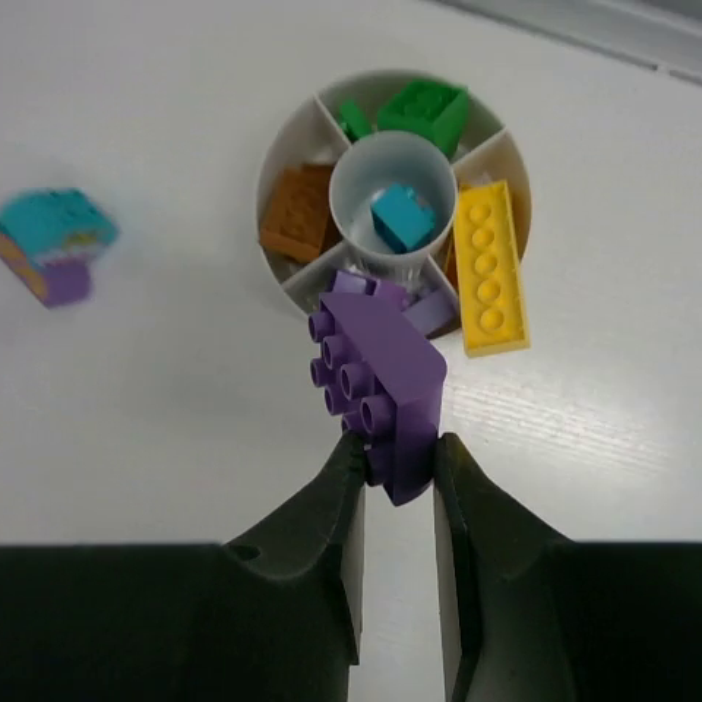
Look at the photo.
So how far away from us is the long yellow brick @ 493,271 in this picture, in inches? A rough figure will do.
It's about 12 in away.
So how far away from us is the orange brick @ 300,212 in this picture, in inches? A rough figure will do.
It's about 12 in away.
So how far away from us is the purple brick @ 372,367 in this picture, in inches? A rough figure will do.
It's about 5 in away.
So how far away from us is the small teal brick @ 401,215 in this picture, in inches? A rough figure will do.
It's about 12 in away.
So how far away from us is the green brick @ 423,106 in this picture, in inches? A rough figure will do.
It's about 12 in away.
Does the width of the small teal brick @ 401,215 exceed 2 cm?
Yes
